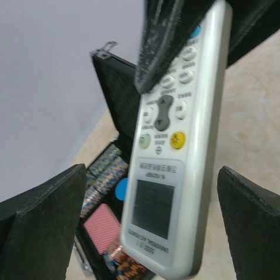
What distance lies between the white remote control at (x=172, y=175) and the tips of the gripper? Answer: It measures 41 mm.
